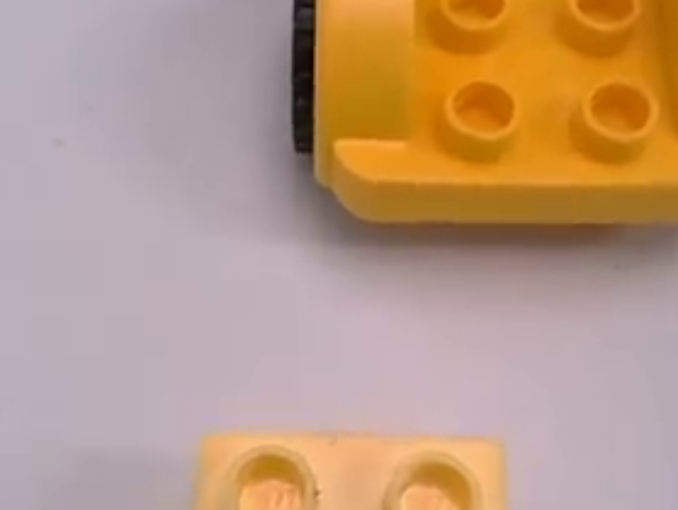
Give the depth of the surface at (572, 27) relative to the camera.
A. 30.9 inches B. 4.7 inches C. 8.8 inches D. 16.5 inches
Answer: B.
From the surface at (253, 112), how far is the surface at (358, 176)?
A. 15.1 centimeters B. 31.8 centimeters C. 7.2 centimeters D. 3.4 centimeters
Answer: D.
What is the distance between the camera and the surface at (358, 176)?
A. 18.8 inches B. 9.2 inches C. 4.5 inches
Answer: C.
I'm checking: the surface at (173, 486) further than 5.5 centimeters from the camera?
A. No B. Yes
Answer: B.
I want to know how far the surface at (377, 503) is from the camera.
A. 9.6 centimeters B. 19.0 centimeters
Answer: A.
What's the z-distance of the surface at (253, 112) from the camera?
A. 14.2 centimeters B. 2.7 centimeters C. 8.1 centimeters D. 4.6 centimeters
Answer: A.
